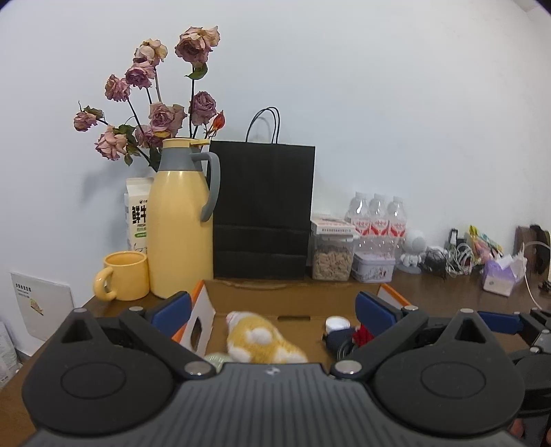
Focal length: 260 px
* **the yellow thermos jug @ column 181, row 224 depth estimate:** 44.4 cm
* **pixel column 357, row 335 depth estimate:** 29.1 cm
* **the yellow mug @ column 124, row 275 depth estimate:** 42.3 cm
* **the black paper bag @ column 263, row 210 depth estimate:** 59.9 cm
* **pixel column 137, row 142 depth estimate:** 55.2 cm
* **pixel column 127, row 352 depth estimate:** 5.9 cm
